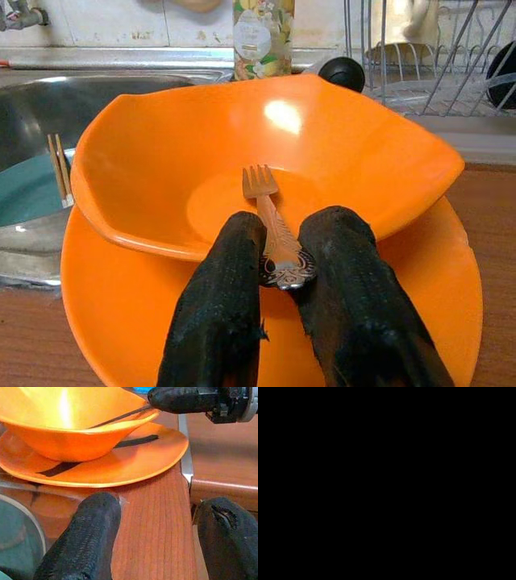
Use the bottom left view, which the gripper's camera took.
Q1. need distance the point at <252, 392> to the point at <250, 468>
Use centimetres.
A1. 9.8cm.

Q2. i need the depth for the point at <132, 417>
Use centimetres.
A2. 33.1cm.

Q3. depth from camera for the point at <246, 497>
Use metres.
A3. 0.309m.

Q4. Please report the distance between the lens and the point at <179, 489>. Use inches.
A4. 11.1in.

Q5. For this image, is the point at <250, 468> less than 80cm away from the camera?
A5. Yes.

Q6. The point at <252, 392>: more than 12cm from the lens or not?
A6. Yes.

